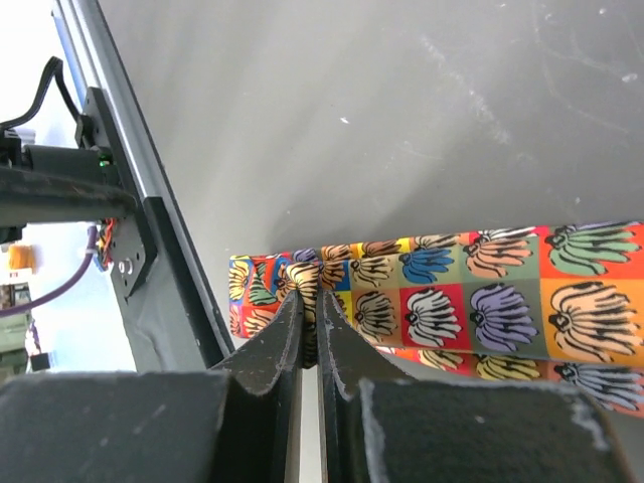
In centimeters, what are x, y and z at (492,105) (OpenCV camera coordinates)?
(5.1, -4.1, 11.6)

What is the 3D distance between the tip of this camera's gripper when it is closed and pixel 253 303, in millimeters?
28

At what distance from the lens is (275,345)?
0.300 feet

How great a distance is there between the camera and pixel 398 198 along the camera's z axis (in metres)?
0.142

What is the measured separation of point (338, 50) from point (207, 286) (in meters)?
0.177

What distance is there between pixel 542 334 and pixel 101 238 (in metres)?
0.383

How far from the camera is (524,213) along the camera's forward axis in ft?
0.367

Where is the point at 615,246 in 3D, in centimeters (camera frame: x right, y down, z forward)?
(6.7, 0.0, 9.0)

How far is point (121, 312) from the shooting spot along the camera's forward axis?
0.358 m

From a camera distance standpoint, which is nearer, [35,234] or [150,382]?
[150,382]

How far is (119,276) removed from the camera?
0.348 metres

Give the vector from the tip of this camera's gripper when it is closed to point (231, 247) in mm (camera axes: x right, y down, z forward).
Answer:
(-48, -19, 79)

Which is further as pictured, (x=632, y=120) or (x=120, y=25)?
(x=120, y=25)

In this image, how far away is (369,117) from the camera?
0.489 feet

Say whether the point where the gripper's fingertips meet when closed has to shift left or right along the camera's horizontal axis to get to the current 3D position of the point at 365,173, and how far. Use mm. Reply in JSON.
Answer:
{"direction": "right", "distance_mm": 21}

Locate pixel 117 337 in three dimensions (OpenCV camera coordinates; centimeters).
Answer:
(-20.2, 9.2, 38.7)

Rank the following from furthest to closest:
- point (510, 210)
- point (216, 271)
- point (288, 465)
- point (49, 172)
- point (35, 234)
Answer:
point (35, 234)
point (49, 172)
point (216, 271)
point (510, 210)
point (288, 465)

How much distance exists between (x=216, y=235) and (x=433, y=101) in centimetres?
15.5

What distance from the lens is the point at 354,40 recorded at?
0.497ft

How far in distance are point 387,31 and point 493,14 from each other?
39 millimetres

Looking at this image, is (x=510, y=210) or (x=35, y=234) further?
(x=35, y=234)

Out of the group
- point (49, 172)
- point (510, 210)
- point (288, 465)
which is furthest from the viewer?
point (49, 172)

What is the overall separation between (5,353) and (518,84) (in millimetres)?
4385

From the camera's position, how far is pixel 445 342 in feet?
0.397

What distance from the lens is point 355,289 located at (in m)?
0.147

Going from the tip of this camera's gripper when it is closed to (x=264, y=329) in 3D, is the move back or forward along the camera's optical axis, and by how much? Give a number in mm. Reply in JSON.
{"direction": "back", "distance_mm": 46}

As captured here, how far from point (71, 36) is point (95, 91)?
0.431ft
